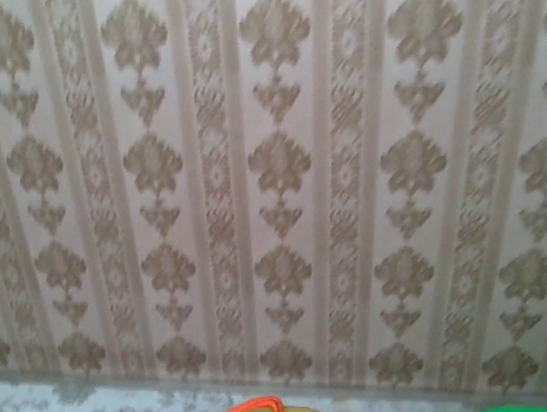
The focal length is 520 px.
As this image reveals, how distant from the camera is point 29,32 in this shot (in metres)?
0.537

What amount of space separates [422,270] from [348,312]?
10.5 cm

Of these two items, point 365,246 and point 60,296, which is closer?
point 365,246

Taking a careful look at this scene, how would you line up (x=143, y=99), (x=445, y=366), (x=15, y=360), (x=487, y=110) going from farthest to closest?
(x=15, y=360) > (x=445, y=366) > (x=143, y=99) > (x=487, y=110)

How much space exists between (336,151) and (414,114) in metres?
0.087

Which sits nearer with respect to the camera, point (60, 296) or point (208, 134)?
point (208, 134)

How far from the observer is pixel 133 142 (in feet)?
1.880

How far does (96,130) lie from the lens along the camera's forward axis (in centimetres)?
57.2

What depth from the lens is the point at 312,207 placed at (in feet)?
1.908

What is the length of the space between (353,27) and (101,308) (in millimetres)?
459

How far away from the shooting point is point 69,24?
1.738 ft

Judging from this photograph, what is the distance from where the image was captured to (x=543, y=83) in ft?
1.654

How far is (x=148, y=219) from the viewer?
2.002 ft

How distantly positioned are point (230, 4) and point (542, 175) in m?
0.359

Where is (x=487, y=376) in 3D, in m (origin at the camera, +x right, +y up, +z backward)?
(0.273, -0.217, -0.649)

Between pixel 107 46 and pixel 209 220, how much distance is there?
214 millimetres

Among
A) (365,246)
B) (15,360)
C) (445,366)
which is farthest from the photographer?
(15,360)

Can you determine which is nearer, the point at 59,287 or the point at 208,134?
the point at 208,134

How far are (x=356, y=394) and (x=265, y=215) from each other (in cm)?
26.3

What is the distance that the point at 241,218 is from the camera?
596mm

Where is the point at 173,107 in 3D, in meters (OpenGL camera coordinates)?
(-0.105, 0.103, -0.553)

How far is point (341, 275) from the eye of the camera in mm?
613

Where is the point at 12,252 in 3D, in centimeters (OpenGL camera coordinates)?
(-33.1, -5.9, -65.1)
